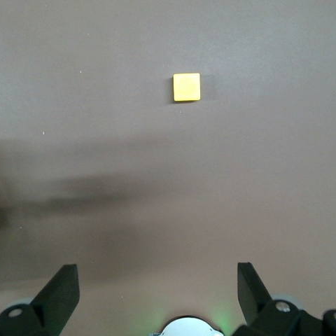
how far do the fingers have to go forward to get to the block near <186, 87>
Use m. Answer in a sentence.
In the gripper's forward direction, the gap from the tips to the block near <186, 87> measures 0.382 m.
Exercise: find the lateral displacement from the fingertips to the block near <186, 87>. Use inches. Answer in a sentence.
In the left-right direction, the block near <186, 87> is displaced from the claw by 1.4 in to the right.
